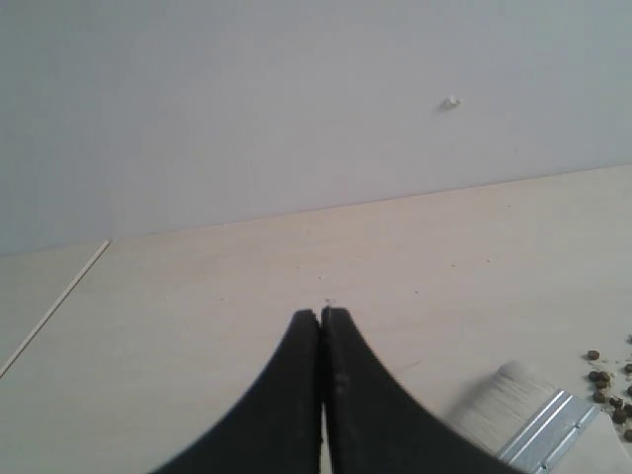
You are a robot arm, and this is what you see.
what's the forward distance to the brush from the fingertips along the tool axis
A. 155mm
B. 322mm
A
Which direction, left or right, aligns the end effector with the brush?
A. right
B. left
A
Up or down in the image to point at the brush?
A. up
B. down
B
